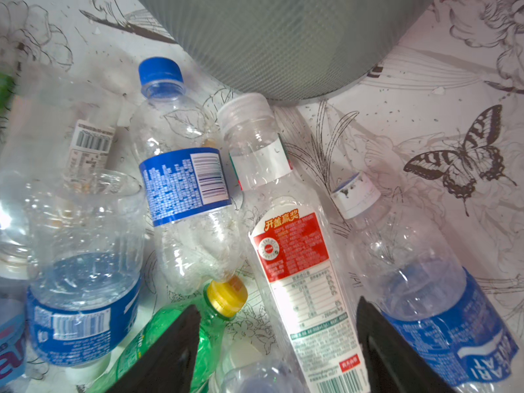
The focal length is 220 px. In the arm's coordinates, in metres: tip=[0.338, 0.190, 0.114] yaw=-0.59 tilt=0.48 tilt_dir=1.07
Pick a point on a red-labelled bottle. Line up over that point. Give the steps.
Red-labelled bottle: at (292, 259)
Where the gripper would land: (281, 282)
Error right in the picture ≈ 0.006 m
Error up in the picture ≈ 0.012 m
Picture right, in the arm's axes = (cos(yaw), sin(yaw)) = (cos(-0.59), sin(-0.59)) = (0.831, -0.556)
Picture up, in the arm's axes = (-sin(yaw), cos(yaw)) = (0.556, 0.831)
Move = error right * picture right + error up * picture up = 0.006 * (0.831, -0.556) + 0.012 * (0.556, 0.831) = (0.012, 0.007) m
New position = tip + move = (0.338, 0.190) + (0.012, 0.007) = (0.350, 0.197) m
Distance to move = sqrt(0.012^2 + 0.007^2) = 0.014 m
Lined up before moving (within 0.02 m)? 0.014 < 0.02, so yes
